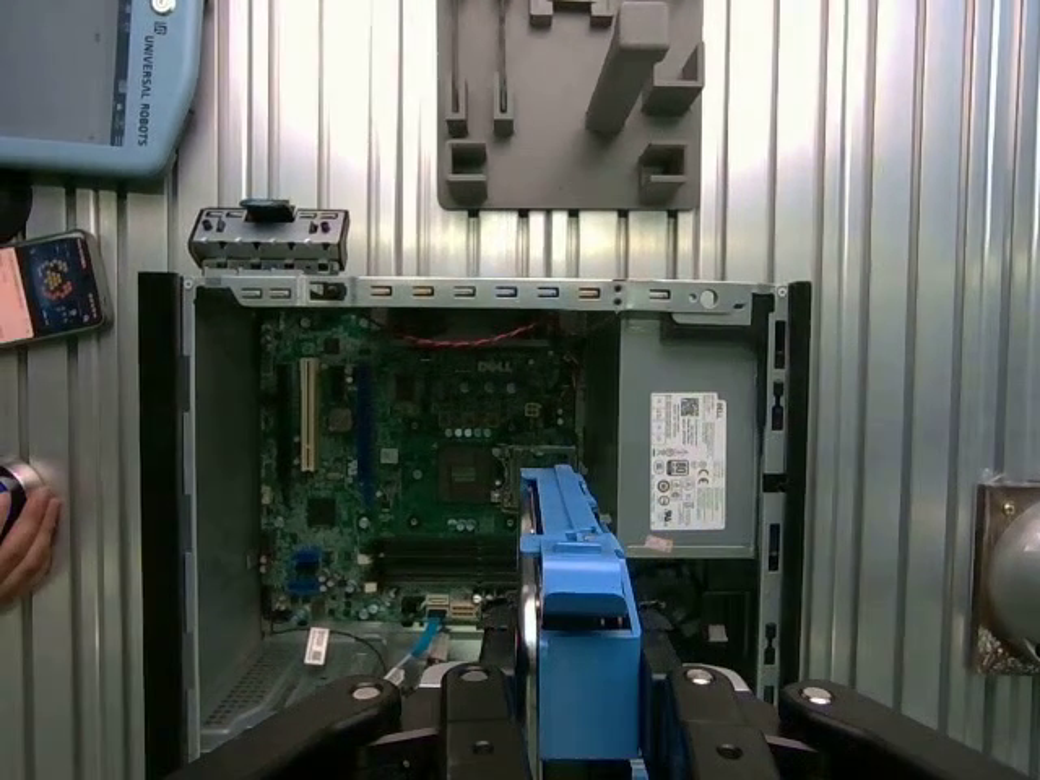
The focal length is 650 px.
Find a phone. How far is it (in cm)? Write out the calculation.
Position in the image: (52, 277)
Endpoints: (38, 239), (57, 335)
Span in the image = √((57 - 38)² + (335 - 239)²) = 98 px
Physical span ≈ 7.4 cm
Distance = focal length × physical span / span in the image = 650 × 7.4 / 98 = 49.1 cm
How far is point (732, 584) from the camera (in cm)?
37.1
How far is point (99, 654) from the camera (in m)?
0.516
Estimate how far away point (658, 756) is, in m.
0.117
